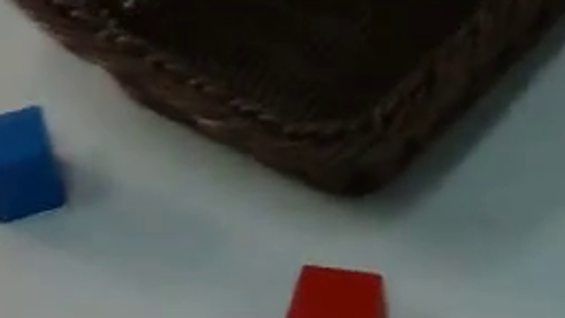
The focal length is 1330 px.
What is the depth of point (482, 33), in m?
0.49
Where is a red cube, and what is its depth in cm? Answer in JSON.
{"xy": [338, 316], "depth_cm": 45.1}
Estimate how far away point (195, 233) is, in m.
0.52
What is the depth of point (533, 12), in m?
0.52
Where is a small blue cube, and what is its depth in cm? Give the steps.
Pixel: (12, 148)
Edge pixels: (0, 114), (30, 213)
Size in pixels = √((30 − 0)² + (213 − 114)²) = 103 px
Actual size ≈ 4.0 cm
Distance = focal length × actual size ÷ size in pixels = 1330 × 4.0 ÷ 103 = 51.7 cm
